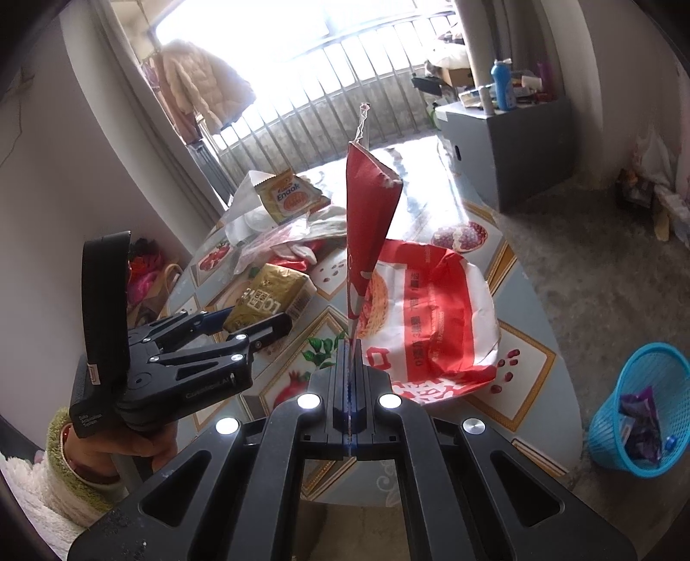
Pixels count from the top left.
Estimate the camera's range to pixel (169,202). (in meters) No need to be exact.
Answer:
1.05 meters
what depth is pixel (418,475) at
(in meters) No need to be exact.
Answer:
0.05 meters
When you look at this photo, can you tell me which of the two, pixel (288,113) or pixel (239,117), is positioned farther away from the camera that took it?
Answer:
pixel (288,113)
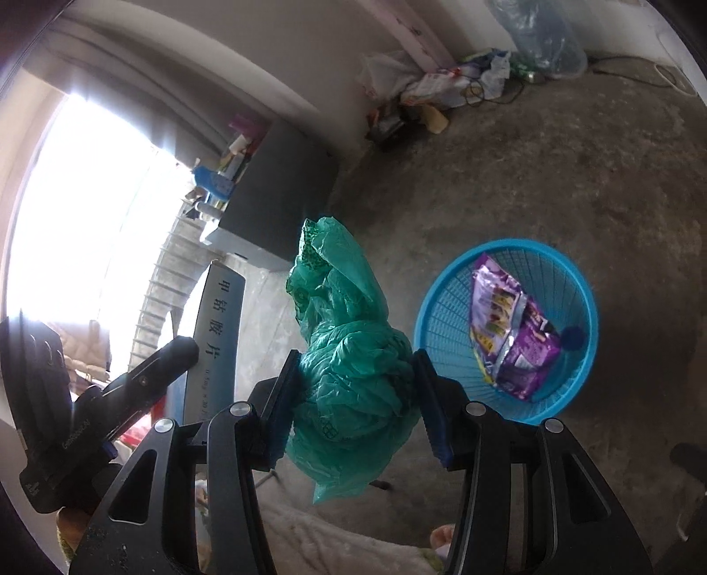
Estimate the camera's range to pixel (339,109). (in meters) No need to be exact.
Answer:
0.97 meters
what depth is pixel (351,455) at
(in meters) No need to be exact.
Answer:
0.09 meters
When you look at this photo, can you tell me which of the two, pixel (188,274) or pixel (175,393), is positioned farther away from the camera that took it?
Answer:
pixel (188,274)
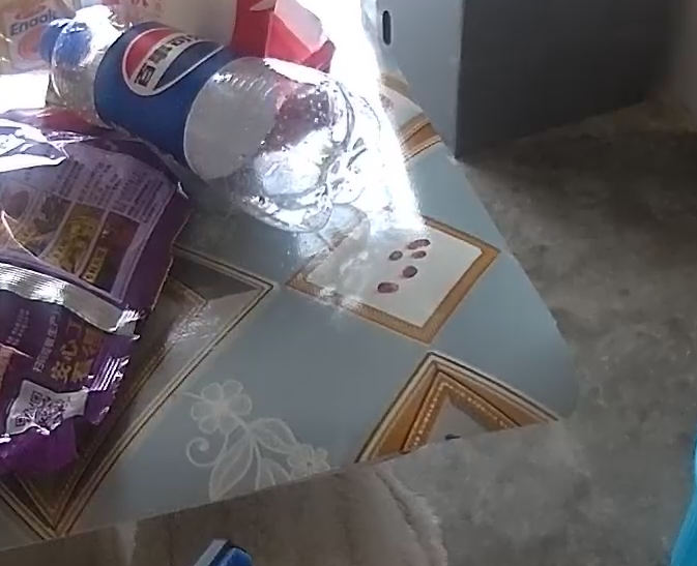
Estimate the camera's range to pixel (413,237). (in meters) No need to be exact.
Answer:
0.27 meters
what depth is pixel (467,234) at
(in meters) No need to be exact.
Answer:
0.27 meters
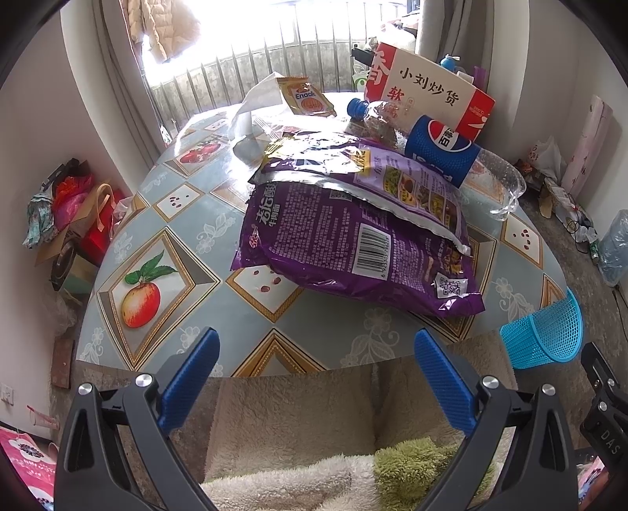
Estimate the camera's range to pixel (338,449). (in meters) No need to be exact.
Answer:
0.17 meters
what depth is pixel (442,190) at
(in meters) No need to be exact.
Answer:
0.23 meters
